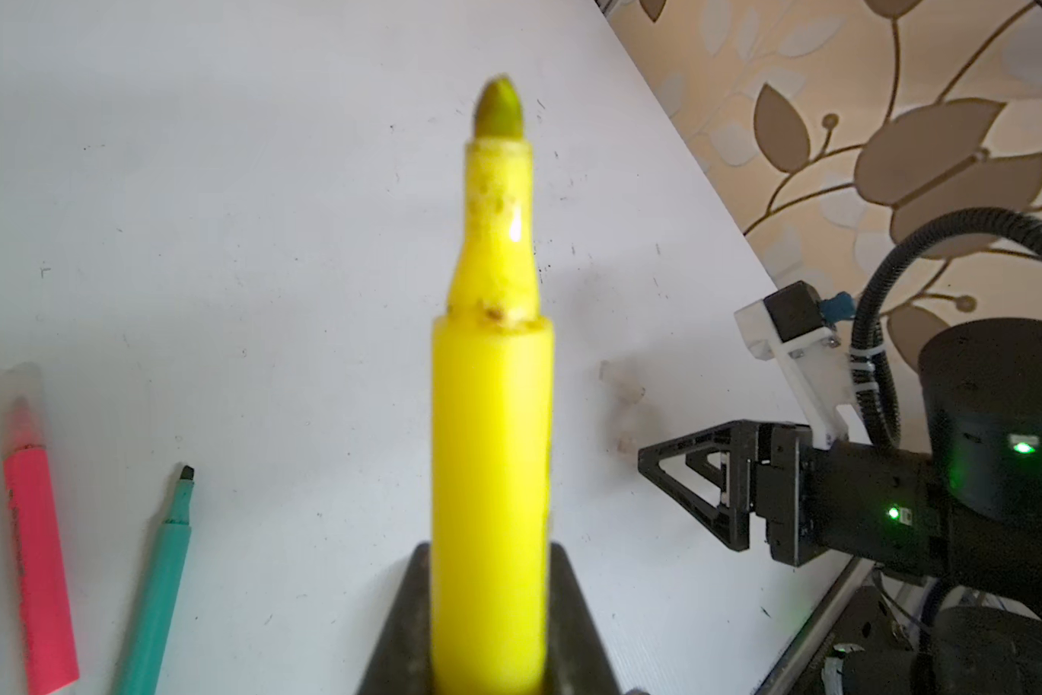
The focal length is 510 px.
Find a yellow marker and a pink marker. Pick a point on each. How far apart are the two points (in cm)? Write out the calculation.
Yellow marker: at (493, 333), depth ≈ 5.7 cm
Pink marker: at (52, 667), depth ≈ 20.2 cm
Offset in the image plane ≈ 22.1 cm
Depth offset = 20.2 − 5.7 = 14.5 cm
Distance = √(offset in the image plane² + depth offset²) = √(22.1² + 14.5²) = 26.4 cm
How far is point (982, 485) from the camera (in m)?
0.20
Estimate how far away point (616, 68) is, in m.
0.68
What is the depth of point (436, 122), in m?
0.47
